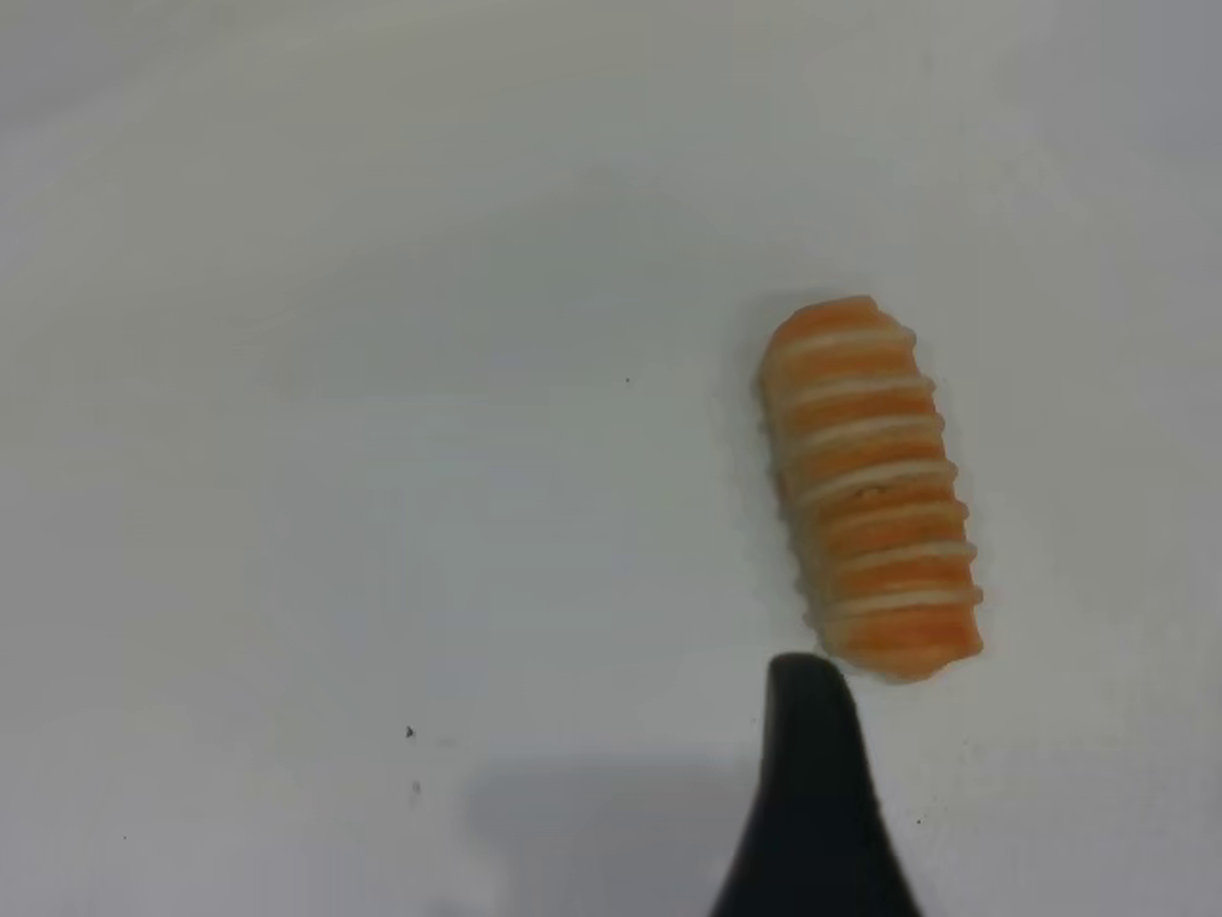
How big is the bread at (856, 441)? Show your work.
Actual span ≈ 14.6 cm
Opposite edges: (820, 304), (920, 676)
Apparent span = √((920 - 820)² + (676 - 304)²) = 385 px
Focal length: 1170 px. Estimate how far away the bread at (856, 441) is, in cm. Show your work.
Distance = focal length × actual span / apparent span = 1170 × 14.6 / 385 = 44.4 cm
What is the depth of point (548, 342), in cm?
49.0
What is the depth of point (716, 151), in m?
0.512
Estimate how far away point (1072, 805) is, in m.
0.431
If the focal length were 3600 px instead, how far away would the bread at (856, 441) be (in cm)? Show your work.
Distance = focal length × actual span / apparent span = 3600 × 14.6 / 385 = 136.5 cm
